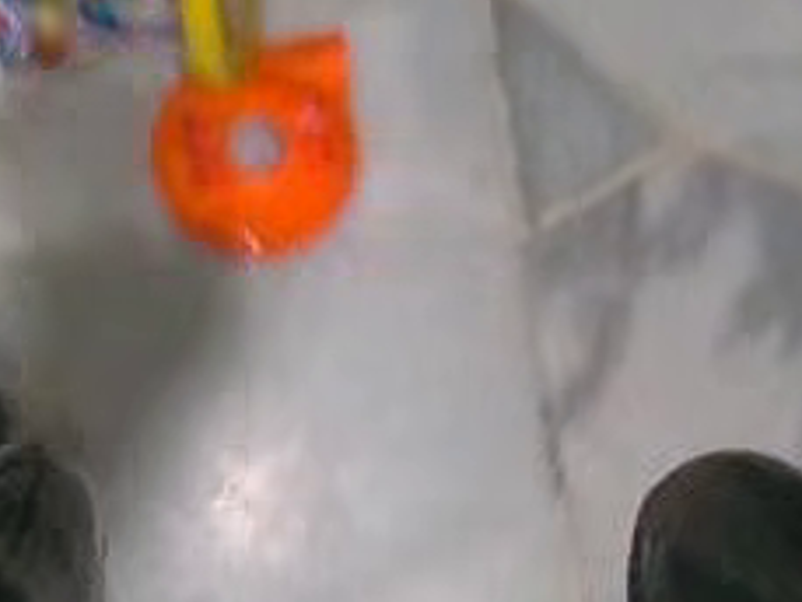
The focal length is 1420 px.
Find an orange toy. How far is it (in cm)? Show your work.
Pixel: (257, 155)
Edge pixels: (154, 158), (356, 140)
Size in the image = sqrt((356 - 154)^2 + (158 - 140)^2) = 203 px
True size: about 8.9 cm
Depth = focal length * true size / size in the image = 1420 * 8.9 / 203 = 62.3 cm
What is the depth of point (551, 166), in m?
0.638
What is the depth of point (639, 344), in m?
0.649
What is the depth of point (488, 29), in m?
0.631
